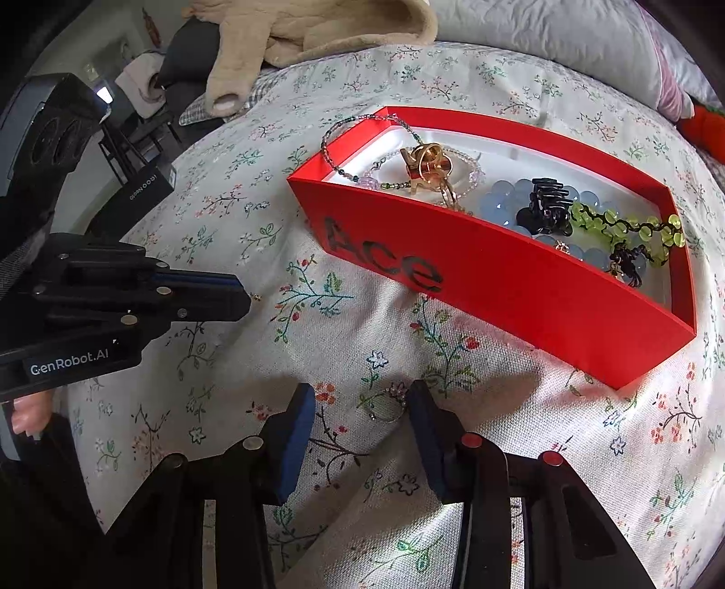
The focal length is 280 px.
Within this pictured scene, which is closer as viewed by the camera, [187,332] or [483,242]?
[483,242]

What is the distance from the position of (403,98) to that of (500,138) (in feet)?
0.858

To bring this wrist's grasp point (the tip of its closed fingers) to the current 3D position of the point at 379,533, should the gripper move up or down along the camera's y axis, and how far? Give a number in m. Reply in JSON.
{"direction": "down", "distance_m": 0.035}

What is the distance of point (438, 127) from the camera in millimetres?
135

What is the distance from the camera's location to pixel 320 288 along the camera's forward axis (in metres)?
0.150

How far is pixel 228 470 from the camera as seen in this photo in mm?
61

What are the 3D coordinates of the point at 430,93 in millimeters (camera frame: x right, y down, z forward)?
(92, -310, 283)

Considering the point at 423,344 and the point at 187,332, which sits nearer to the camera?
the point at 423,344

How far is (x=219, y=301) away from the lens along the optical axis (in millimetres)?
123

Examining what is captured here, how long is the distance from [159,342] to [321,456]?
13.6 centimetres

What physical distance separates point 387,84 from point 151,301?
441 millimetres

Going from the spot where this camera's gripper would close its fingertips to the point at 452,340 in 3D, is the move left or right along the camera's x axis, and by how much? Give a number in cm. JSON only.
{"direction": "right", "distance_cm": 3.7}

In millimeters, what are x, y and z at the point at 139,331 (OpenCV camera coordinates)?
(-78, 4, 74)

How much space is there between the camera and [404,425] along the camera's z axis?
0.106 metres

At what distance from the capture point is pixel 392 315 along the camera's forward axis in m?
0.133

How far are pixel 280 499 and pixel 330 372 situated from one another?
0.229 ft

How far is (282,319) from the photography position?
145 millimetres

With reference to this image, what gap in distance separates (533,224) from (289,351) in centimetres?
12.5

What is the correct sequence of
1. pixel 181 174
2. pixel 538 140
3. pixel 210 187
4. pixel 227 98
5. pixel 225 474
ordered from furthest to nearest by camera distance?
pixel 227 98 > pixel 181 174 > pixel 210 187 > pixel 538 140 > pixel 225 474

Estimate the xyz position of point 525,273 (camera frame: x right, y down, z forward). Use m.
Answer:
(0.052, -0.015, 0.079)

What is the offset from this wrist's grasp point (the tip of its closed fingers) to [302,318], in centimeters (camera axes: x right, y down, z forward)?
(-3.3, -3.7, 1.3)

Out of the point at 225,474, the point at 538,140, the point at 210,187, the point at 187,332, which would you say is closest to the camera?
the point at 225,474

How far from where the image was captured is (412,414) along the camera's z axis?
99 millimetres

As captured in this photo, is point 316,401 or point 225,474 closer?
point 225,474

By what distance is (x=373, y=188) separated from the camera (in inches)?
4.91

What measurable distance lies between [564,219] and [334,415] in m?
0.124

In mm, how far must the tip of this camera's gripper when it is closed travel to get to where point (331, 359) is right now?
24
